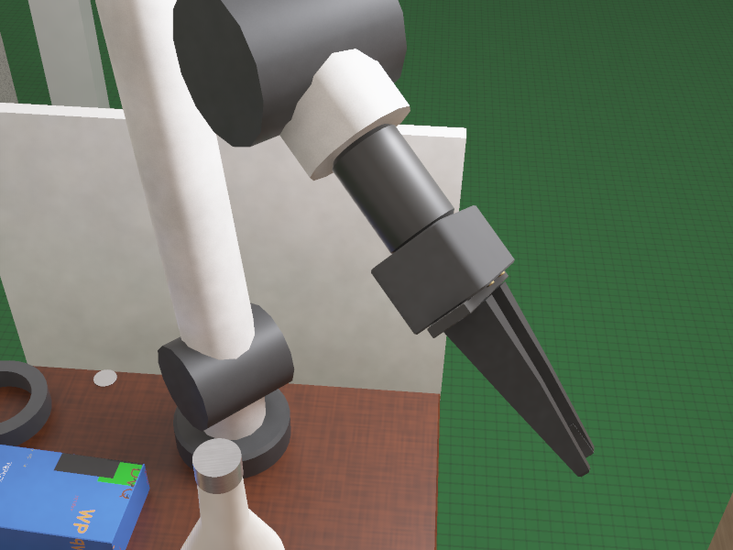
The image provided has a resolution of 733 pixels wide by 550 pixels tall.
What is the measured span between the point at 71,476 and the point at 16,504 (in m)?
0.054

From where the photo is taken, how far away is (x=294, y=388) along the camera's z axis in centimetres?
102.9

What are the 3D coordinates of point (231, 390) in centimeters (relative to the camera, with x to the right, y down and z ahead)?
(-12.5, 10.7, 86.5)

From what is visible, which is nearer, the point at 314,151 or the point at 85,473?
the point at 314,151

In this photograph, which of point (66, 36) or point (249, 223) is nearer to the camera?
point (249, 223)

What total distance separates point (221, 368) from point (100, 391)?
22.9 cm

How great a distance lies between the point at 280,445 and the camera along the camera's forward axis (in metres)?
0.940

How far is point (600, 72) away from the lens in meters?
3.230

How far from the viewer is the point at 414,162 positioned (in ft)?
1.679

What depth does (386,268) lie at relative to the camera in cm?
48.1

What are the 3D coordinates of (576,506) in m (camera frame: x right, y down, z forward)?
(0.418, 0.459, 1.863)

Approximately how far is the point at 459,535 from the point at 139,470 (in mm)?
1046

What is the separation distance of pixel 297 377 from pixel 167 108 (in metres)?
0.607

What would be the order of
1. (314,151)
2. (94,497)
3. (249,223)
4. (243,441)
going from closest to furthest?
(314,151)
(94,497)
(243,441)
(249,223)

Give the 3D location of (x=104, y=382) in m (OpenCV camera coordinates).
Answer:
(-0.287, 0.118, 1.028)

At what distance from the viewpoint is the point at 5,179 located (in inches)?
43.06

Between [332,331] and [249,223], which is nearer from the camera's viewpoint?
[249,223]

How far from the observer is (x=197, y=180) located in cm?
77.0

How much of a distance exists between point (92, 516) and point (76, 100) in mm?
1970

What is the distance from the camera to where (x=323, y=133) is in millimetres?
496

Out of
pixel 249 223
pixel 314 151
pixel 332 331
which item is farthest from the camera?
pixel 332 331

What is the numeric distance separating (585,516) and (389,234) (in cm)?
148.5

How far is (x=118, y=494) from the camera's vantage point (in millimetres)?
870
